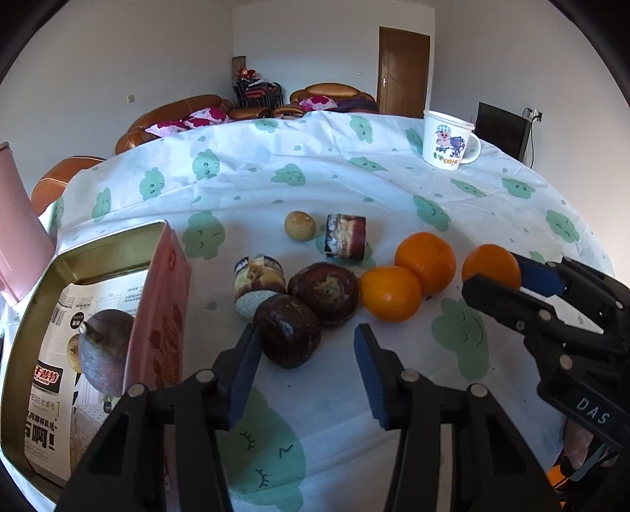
If the white cartoon mug at pixel 447,134 were pushed sideways toward the image's middle, would it go right or left?
left
As a shutter curtain closes across the frame starting from the left, which is hidden last, the dark fruit at pixel 289,327 or the white cartoon mug at pixel 447,134?
the white cartoon mug
Sweeping upward from the bottom border of the picture, would the small yellow-brown fruit at pixel 300,226 be reached before the white cartoon mug at pixel 447,134?
yes
If a second camera were placed far out along the first camera's view direction, facing back at it, which object would it see as more distant, the small yellow-brown fruit at pixel 300,226 or the dark fruit at pixel 289,327?
the dark fruit
If this photo were converted to a disparity image with closer points shown lighter, which would be lighter, the white cartoon mug at pixel 447,134 or the small yellow-brown fruit at pixel 300,226?
the small yellow-brown fruit
At a constant speed, which of the dark fruit at pixel 289,327 or the white cartoon mug at pixel 447,134 would the camera reach sooner if heading straight for it?
the dark fruit
